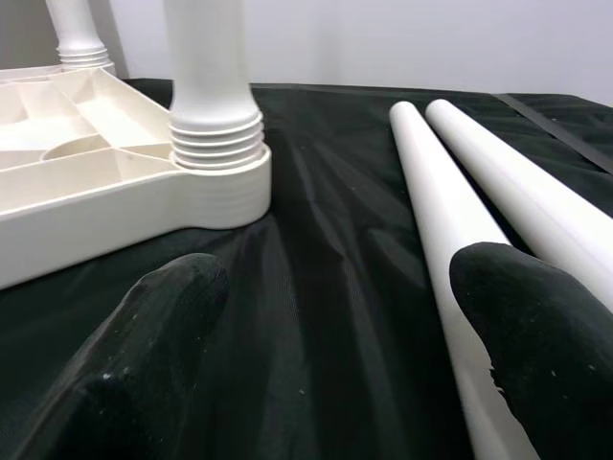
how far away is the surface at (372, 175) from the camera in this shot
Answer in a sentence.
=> Along the camera's viewing axis, the surface at (372, 175) is 274 millimetres out.
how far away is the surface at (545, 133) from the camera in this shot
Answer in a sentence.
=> Along the camera's viewing axis, the surface at (545, 133) is 371 millimetres out.
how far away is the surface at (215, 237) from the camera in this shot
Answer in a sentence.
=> Along the camera's viewing axis, the surface at (215, 237) is 208 millimetres out.
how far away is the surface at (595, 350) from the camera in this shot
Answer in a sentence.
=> Along the camera's viewing axis, the surface at (595, 350) is 58 millimetres out.
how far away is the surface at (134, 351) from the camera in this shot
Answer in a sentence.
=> Along the camera's viewing axis, the surface at (134, 351) is 60 millimetres out.
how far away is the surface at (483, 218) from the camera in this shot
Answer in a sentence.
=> Along the camera's viewing axis, the surface at (483, 218) is 171 millimetres out.
